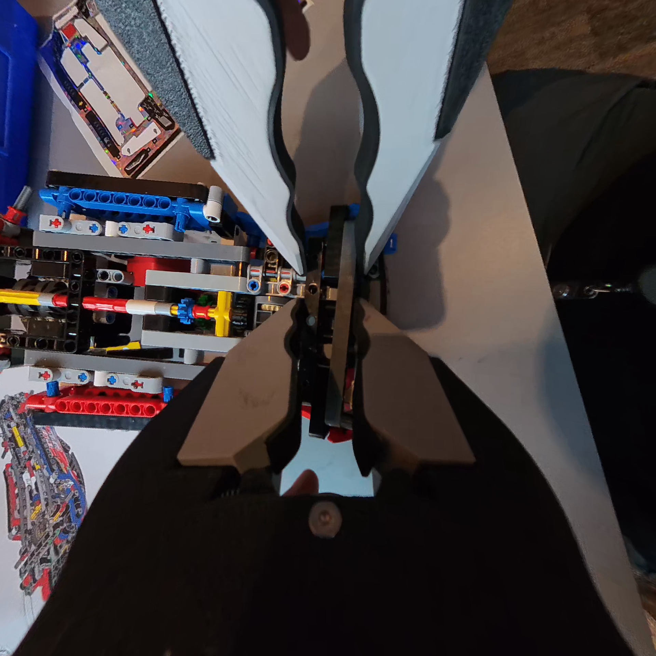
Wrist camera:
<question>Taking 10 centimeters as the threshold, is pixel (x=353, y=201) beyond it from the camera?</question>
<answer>yes</answer>
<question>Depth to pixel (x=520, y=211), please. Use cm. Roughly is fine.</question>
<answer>roughly 17 centimeters</answer>
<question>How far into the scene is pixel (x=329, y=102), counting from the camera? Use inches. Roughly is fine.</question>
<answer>roughly 8 inches</answer>
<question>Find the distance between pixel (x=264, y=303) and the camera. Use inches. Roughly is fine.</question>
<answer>roughly 6 inches</answer>
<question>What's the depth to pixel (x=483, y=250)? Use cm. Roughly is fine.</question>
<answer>roughly 18 centimeters</answer>
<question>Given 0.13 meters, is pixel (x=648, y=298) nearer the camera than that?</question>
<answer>no</answer>
